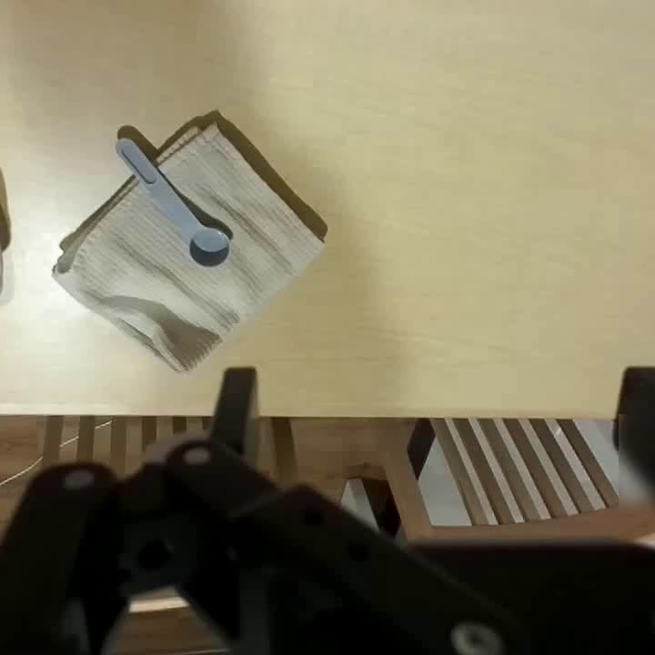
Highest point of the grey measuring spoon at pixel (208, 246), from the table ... 0.024 metres
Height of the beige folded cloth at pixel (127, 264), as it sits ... 0.037 metres
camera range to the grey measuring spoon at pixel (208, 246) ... 0.656 metres
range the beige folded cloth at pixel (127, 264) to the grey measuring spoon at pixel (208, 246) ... 0.081 metres
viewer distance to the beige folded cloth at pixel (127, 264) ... 0.654 metres
